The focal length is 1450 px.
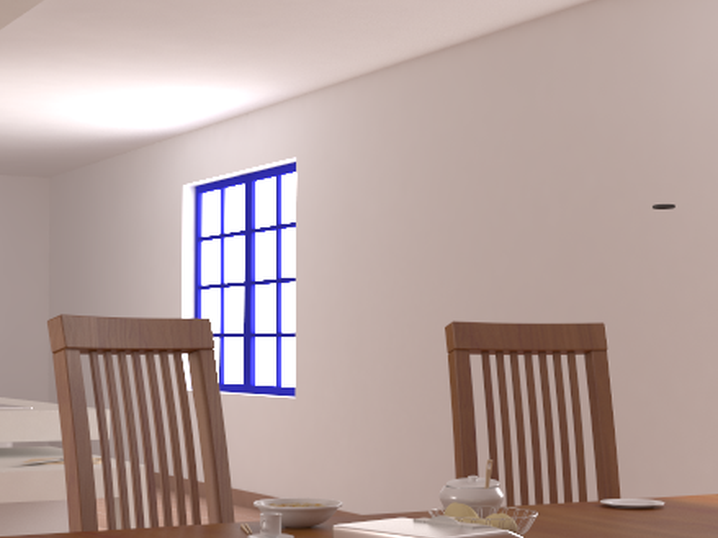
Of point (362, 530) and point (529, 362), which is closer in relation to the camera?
point (362, 530)

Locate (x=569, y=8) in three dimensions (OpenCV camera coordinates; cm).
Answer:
(92, -113, 643)

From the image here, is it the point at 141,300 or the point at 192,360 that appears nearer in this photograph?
the point at 192,360

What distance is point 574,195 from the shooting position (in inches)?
250

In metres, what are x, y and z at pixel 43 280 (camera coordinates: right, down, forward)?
(-2.78, 0.10, 12.68)

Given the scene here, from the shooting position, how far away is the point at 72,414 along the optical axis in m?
2.28

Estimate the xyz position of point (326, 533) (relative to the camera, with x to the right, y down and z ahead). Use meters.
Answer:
(-0.05, 0.39, 2.10)

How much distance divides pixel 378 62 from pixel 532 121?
127 cm

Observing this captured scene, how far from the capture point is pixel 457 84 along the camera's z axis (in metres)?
7.19

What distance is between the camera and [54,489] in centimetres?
424

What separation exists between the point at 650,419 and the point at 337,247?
2.74m

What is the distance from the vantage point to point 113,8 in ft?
21.0

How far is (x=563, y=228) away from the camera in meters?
6.42

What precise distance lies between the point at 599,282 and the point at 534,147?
2.55ft

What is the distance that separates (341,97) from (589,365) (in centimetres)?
547

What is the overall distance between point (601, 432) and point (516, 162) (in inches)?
157

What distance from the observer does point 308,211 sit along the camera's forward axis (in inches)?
335

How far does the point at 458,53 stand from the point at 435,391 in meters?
1.68

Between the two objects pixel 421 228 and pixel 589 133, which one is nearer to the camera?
pixel 589 133

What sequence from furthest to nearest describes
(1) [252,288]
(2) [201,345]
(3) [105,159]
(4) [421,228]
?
(3) [105,159]
(1) [252,288]
(4) [421,228]
(2) [201,345]

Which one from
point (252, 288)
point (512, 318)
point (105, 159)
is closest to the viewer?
point (512, 318)

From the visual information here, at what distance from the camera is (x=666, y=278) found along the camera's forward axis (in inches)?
230

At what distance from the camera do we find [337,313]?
8.16 m
